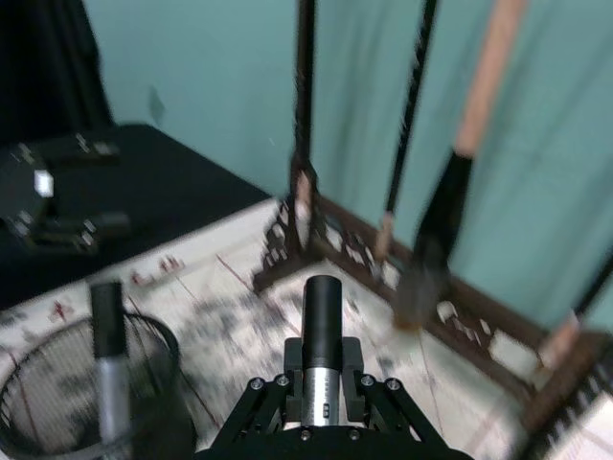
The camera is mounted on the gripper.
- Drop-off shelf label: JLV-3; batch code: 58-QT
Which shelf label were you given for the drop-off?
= JLV-3
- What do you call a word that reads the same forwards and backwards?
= It is called a palindrome.
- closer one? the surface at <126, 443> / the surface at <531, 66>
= surface at <126, 443>
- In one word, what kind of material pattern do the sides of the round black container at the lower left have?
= Mesh
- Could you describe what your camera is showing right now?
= A blurry view shows brushes with dark and wooden handles hanging from a carved dark stand against a teal wall, with a round black mesh container, a black surface and part of a black gripper also in sight.
